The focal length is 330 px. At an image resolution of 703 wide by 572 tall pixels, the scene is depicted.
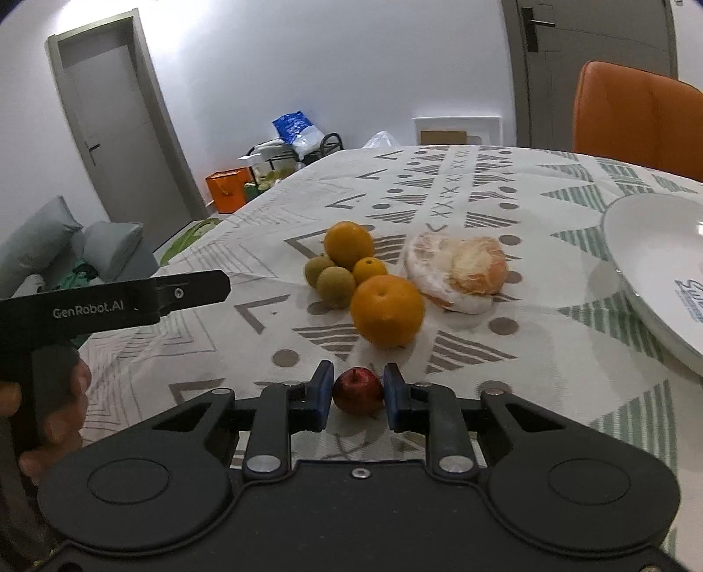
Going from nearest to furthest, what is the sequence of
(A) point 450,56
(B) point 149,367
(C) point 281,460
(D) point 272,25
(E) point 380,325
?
1. (C) point 281,460
2. (E) point 380,325
3. (B) point 149,367
4. (A) point 450,56
5. (D) point 272,25

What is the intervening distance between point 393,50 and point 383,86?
0.217 metres

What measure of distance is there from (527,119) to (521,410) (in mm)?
1688

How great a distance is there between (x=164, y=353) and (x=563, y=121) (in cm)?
173.3

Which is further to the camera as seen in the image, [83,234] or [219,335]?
[83,234]

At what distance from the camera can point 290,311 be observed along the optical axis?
0.239 meters

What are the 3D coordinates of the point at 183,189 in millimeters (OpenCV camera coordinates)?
(-1531, -880, 2456)

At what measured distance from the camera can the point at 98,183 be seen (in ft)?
5.753

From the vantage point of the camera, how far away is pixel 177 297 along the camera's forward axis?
0.507 feet

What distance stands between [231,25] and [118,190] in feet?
4.818

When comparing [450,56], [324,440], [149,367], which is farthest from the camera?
[450,56]

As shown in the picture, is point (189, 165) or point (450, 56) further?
point (189, 165)

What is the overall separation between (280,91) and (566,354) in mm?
2175

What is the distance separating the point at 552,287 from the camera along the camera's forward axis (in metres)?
0.198

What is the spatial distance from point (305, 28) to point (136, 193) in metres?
1.769

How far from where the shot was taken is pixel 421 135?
5.151ft

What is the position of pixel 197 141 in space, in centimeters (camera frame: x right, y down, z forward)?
(-138.3, -127.0, 233.8)

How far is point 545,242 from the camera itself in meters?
0.232

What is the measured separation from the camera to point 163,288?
5.69 inches

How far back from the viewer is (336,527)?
0.042 metres

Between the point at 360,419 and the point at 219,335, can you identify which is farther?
the point at 219,335

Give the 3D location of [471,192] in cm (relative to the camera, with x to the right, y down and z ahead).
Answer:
(11.6, -10.5, 32.3)

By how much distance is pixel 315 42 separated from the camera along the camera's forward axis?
1.470 meters
